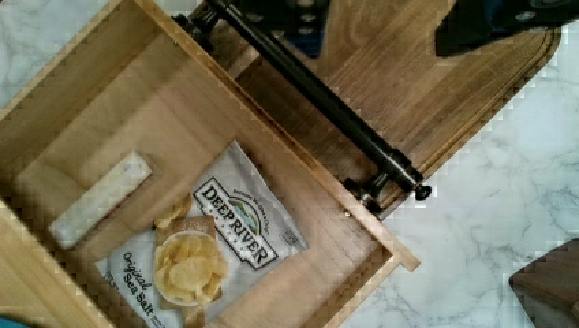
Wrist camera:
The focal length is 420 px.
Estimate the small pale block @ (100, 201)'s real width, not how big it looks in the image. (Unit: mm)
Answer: About 30 mm.
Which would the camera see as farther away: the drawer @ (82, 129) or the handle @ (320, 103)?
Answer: The drawer.
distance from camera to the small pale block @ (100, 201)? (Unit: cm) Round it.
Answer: About 42 cm.
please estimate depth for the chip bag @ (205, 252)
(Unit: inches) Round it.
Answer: About 16 in.
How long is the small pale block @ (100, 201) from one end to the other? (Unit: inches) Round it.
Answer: About 5 in.
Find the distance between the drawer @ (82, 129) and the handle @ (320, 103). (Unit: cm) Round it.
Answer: About 27 cm.
